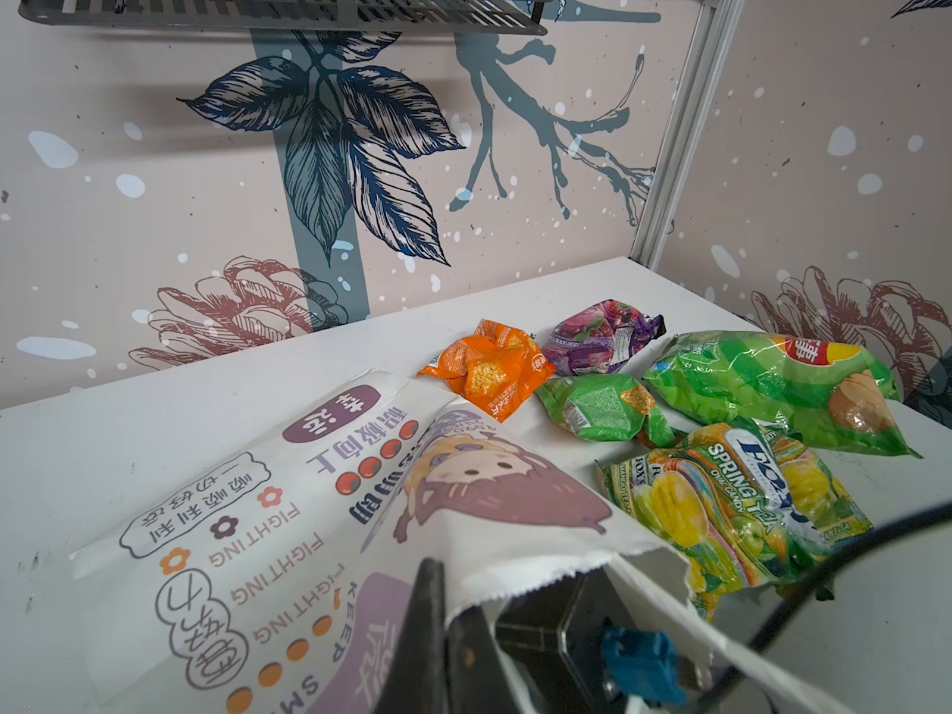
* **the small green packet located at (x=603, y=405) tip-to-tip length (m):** 0.12
